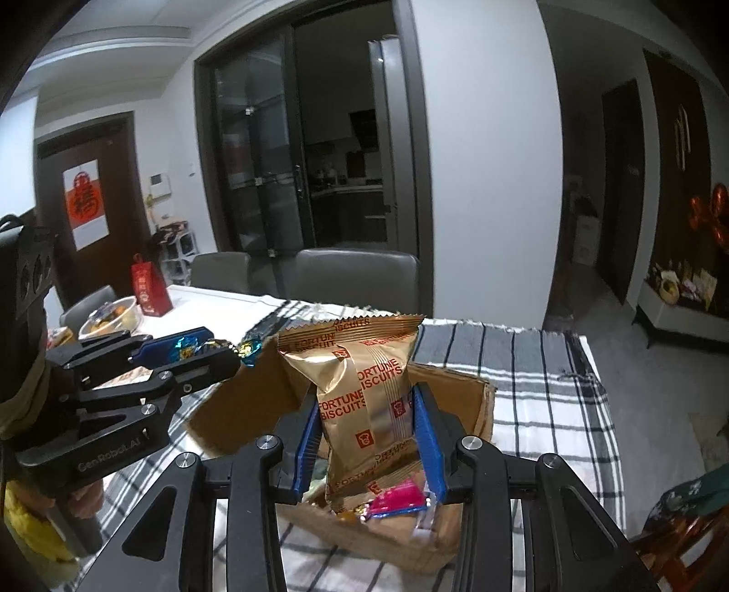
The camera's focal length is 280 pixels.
Who's farther from the camera here, the box @ (460,387) or the red gift bag @ (151,287)?
A. the red gift bag
B. the box
A.

Is the pink wrapper @ (397,499) nearer the camera than the candy @ (185,346), or is it the reverse?
A. the candy
B. the pink wrapper
A.

Is the surface at (276,230) nearer to the camera than the surface at (540,312), or the other way round?
A. the surface at (276,230)
B. the surface at (540,312)
B.

Estimate how far from the lens the surface at (382,138) is.
A. 14.4 inches
B. 52.9 inches
C. 27.6 inches
B.

Find out if the surface at (256,333) is farther than 10 inches from the camera
A. Yes
B. No
A.

